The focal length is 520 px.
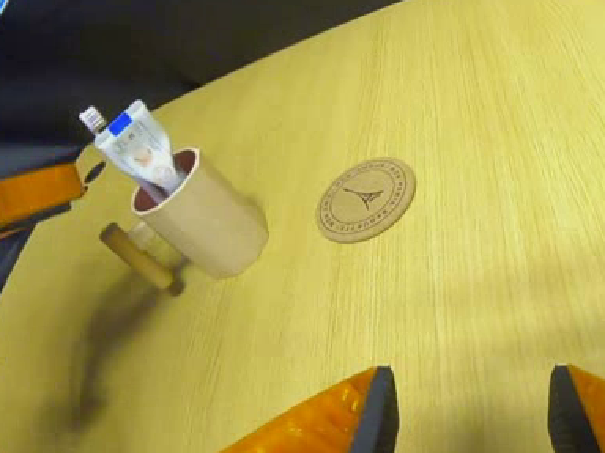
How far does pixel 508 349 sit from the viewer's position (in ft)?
0.84

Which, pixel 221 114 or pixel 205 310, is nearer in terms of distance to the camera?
pixel 205 310

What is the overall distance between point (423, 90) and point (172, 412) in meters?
0.40

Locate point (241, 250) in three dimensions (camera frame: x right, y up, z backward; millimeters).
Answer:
(-52, -24, -425)

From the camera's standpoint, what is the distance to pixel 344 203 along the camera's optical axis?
418 millimetres

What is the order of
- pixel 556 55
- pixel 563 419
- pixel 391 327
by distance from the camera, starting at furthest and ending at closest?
pixel 556 55 → pixel 391 327 → pixel 563 419

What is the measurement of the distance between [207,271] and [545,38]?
15.87 inches

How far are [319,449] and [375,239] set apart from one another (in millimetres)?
270

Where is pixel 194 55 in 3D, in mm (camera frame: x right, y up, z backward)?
(-185, 294, -754)

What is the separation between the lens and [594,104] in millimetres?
328

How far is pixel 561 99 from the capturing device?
35.3 cm

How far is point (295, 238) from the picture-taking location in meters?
0.43

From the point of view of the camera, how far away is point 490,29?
18.75 inches

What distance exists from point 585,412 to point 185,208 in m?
0.33

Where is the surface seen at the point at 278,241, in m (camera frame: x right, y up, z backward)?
(-0.021, -0.015, -0.436)

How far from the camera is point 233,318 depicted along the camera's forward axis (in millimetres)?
405

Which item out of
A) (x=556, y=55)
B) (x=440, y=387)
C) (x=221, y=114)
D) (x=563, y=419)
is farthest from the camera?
(x=221, y=114)

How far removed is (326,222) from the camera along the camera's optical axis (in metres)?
0.41

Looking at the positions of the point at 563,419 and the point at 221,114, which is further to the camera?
the point at 221,114

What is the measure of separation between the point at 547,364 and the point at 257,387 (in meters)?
0.20

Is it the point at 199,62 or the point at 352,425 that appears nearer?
the point at 352,425

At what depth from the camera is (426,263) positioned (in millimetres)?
331

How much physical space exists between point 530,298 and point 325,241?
17.8 centimetres
